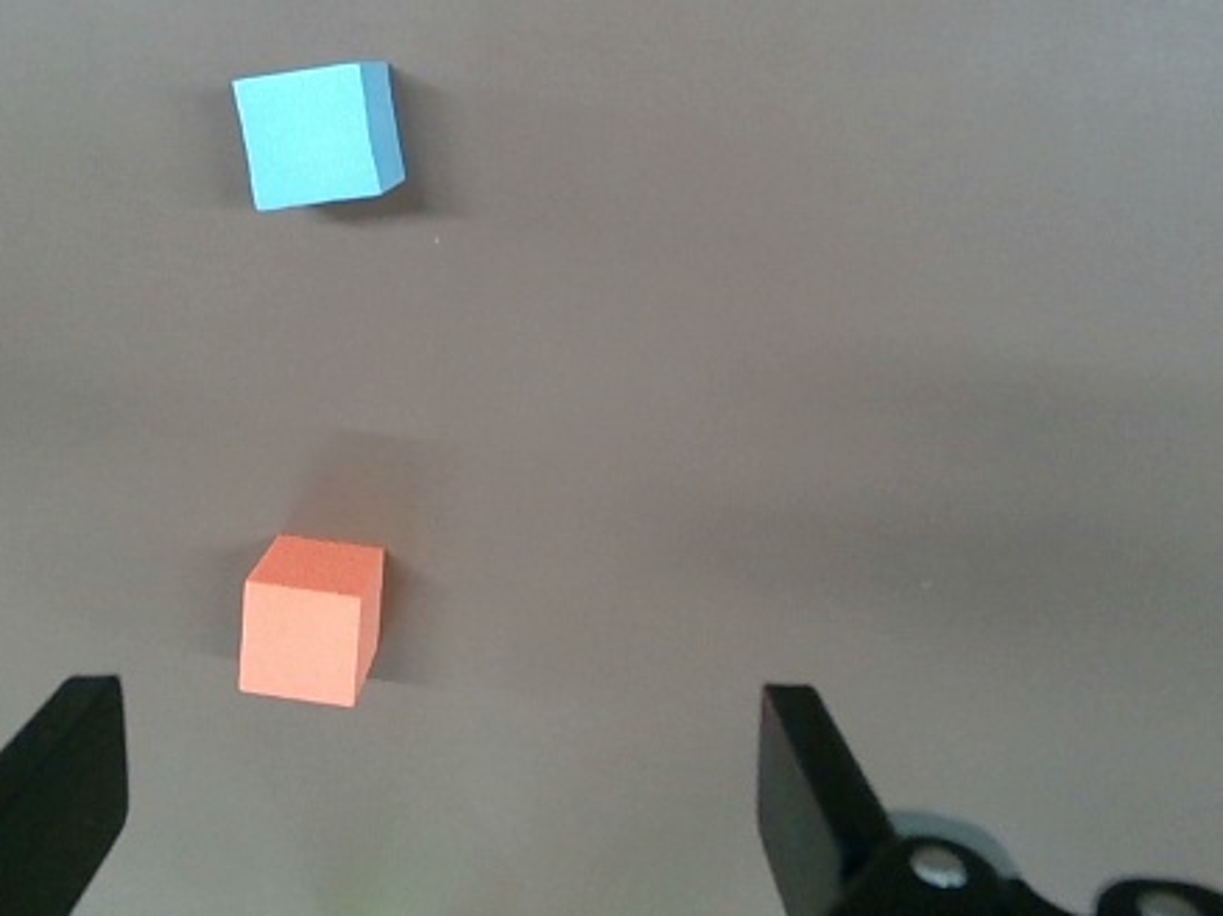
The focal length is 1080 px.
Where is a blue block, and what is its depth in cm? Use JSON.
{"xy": [322, 127], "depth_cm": 47.7}
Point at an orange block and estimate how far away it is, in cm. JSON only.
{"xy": [308, 590], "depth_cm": 54.5}
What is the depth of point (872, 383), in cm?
55.5
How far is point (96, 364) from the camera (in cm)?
58.1
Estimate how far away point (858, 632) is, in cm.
58.5
